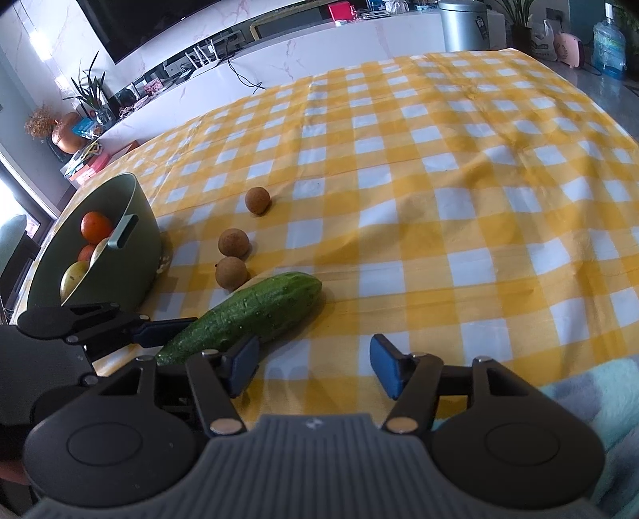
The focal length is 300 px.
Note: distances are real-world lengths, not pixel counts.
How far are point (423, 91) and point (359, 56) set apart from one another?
1.36 m

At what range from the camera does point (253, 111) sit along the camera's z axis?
444 millimetres

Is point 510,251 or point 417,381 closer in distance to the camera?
point 417,381

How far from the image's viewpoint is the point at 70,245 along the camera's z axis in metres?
0.29

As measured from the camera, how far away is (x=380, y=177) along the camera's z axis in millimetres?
258

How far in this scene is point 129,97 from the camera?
166.2cm

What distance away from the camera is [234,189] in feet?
1.05

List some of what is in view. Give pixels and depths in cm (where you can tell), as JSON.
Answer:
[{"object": "teal patterned cloth", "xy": [599, 391]}, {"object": "bowl", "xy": [132, 208], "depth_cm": 22.3}, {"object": "white counter", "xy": [319, 43], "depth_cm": 127.3}, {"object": "cucumber", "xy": [248, 315], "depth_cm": 15.8}]

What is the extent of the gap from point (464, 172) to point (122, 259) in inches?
11.71

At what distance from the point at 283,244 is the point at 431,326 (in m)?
0.14

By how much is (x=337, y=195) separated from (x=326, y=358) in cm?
14.5

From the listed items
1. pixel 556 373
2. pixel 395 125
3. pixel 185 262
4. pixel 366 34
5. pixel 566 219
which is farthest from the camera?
pixel 366 34

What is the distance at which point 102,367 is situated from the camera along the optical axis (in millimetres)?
233

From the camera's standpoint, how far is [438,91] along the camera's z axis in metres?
0.32

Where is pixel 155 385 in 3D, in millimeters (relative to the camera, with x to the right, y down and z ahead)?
(-43, 32, 69)

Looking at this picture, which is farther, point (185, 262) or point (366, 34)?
point (366, 34)

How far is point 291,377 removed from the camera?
180mm

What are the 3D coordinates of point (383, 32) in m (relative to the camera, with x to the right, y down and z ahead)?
(0.368, -1.255, 1.196)
